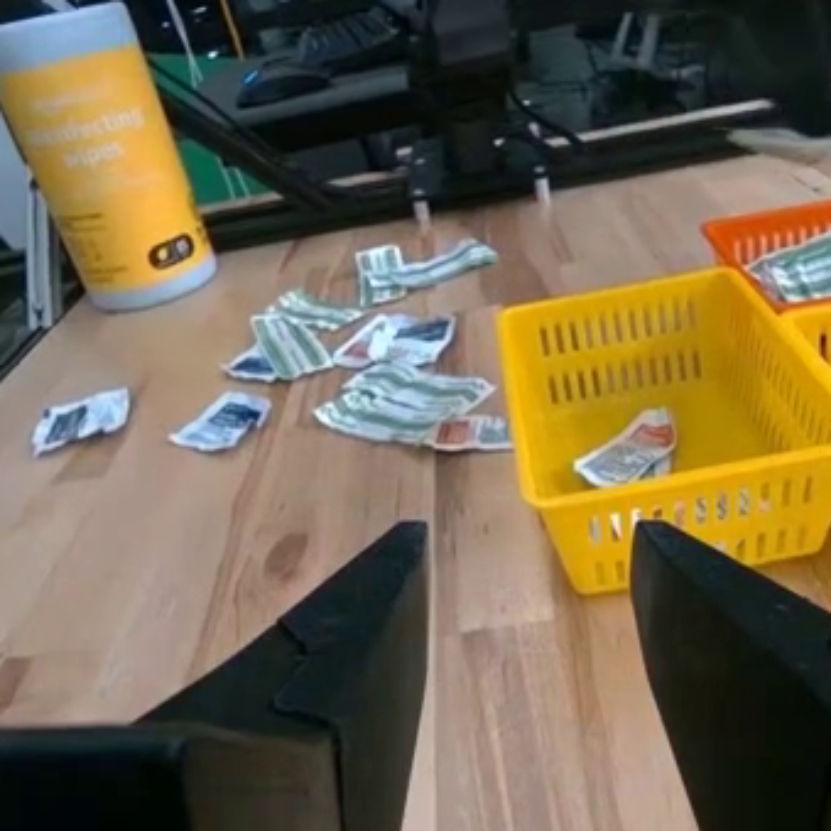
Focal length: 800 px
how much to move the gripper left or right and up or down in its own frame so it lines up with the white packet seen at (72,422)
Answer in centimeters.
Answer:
left 24.7 and down 11.4
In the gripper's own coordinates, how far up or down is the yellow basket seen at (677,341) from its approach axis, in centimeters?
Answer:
down 4.5
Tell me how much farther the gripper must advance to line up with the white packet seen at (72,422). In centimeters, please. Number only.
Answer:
34.9
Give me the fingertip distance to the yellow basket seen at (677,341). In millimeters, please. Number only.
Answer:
296
